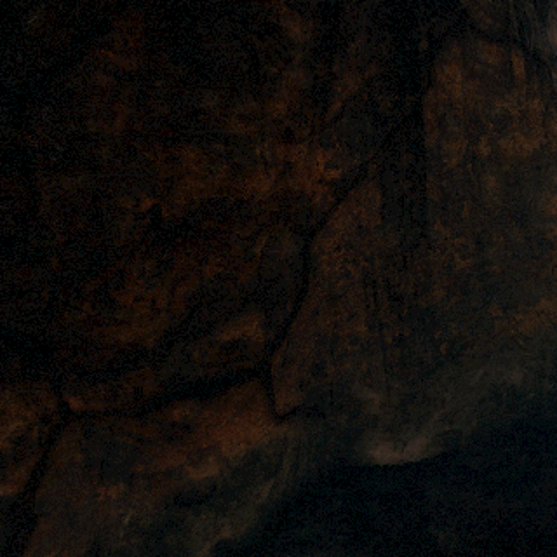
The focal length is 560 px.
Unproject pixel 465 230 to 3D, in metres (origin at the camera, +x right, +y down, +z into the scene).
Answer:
(1.55, -0.39, 4.46)

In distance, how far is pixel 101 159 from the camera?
2.66 meters

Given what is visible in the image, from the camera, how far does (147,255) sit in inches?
120

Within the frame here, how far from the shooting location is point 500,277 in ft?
15.1

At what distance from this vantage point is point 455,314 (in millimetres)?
4610

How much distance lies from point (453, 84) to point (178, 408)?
9.61 ft

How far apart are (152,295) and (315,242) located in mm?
1138

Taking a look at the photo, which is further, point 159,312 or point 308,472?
point 308,472

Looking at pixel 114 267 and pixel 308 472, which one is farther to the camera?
pixel 308 472

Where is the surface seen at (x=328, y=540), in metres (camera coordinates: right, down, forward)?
(0.37, 1.71, 4.12)

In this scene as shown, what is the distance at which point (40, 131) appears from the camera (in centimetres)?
259

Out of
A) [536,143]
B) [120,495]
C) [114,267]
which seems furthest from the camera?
[536,143]

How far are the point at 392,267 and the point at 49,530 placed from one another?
2.61 m

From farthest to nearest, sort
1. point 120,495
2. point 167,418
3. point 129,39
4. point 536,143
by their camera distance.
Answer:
point 536,143 > point 120,495 > point 167,418 > point 129,39

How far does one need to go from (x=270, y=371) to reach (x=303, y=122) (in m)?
1.62

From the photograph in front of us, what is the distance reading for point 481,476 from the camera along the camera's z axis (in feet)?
14.4

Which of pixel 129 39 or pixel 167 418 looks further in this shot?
pixel 167 418

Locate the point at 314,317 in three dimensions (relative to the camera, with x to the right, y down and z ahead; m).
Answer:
(0.27, 0.26, 4.08)

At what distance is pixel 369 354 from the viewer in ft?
14.5

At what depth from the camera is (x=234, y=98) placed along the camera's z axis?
302 centimetres

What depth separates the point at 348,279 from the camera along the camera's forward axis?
162 inches

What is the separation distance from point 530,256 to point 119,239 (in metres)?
3.46

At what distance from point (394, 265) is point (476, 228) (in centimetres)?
82
